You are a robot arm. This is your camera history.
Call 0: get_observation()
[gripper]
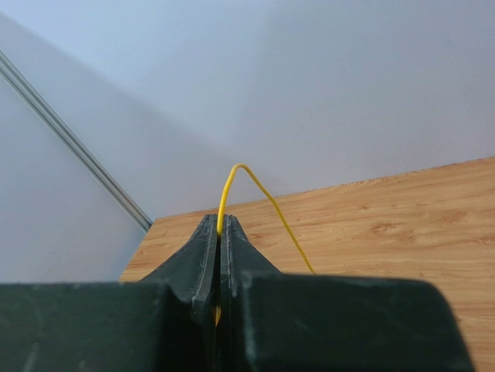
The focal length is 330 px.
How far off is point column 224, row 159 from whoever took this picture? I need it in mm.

868

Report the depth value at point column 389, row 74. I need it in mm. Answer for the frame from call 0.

616

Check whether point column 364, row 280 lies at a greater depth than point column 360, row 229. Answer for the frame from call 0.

No.

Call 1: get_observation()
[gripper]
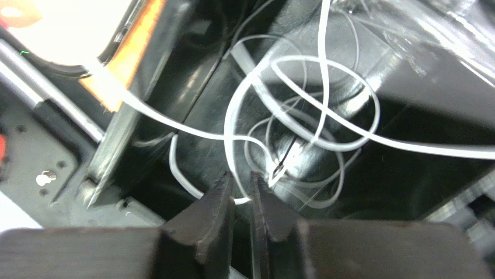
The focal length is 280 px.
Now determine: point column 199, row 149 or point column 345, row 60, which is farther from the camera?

point column 199, row 149

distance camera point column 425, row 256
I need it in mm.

32

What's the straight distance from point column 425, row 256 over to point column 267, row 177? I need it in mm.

156

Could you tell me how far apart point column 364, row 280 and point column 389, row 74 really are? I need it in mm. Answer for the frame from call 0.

663

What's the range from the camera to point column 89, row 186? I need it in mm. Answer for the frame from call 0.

1009

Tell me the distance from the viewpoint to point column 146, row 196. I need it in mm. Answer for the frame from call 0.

1075

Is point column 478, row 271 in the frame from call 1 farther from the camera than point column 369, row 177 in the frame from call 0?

No.

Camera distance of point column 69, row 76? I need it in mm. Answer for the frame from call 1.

180

